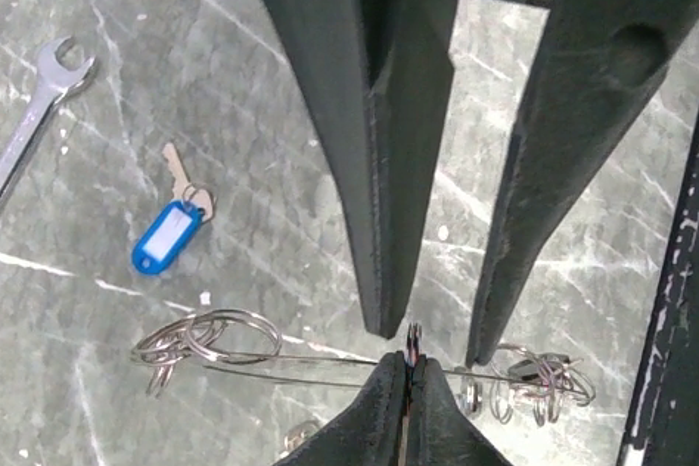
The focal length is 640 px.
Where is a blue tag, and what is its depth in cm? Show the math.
Position in the image: (174, 224)
Edge pixels: (140, 272), (190, 205)
Size in the image = √((190 - 140)² + (272 - 205)²) = 84 px
Real size ≈ 4.8 cm
Depth = focal length × real size / size in the image = 640 × 4.8 / 84 = 36.6 cm
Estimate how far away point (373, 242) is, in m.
0.120
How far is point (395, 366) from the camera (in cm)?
13.4
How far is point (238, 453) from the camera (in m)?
0.355
